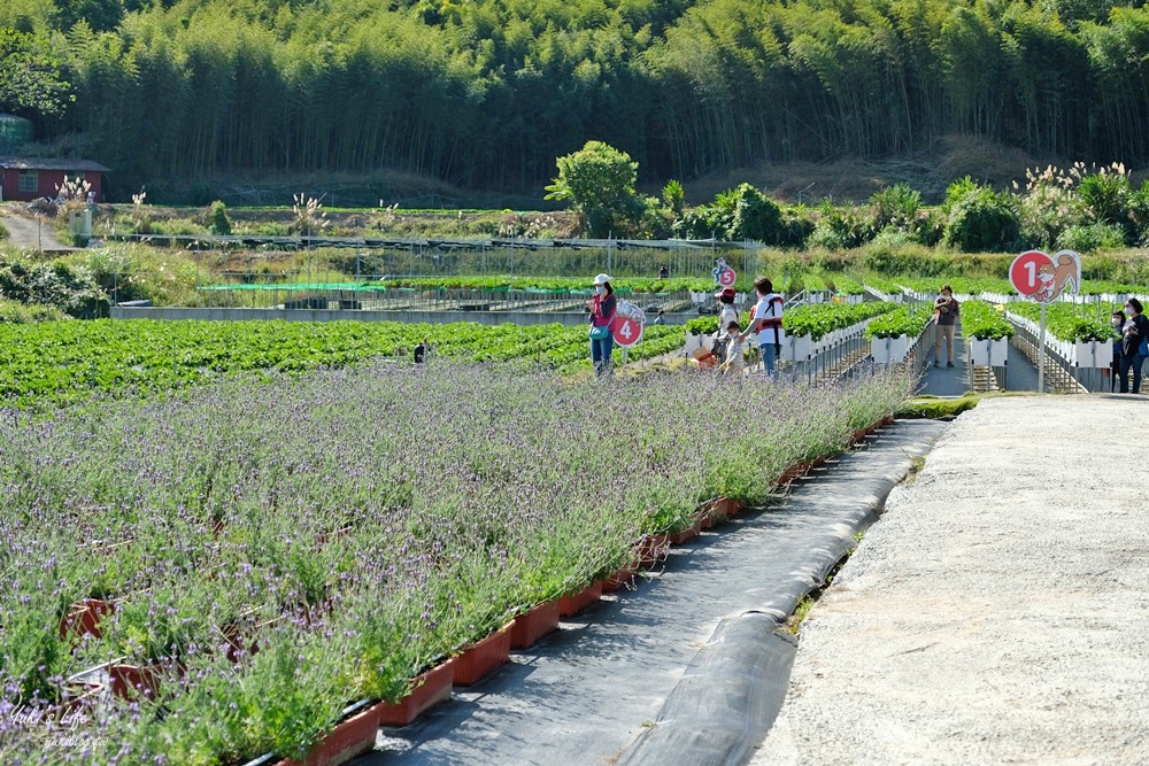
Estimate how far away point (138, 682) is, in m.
5.13
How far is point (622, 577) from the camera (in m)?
7.61
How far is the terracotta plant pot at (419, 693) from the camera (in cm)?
540.6
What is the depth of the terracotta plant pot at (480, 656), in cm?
594.9
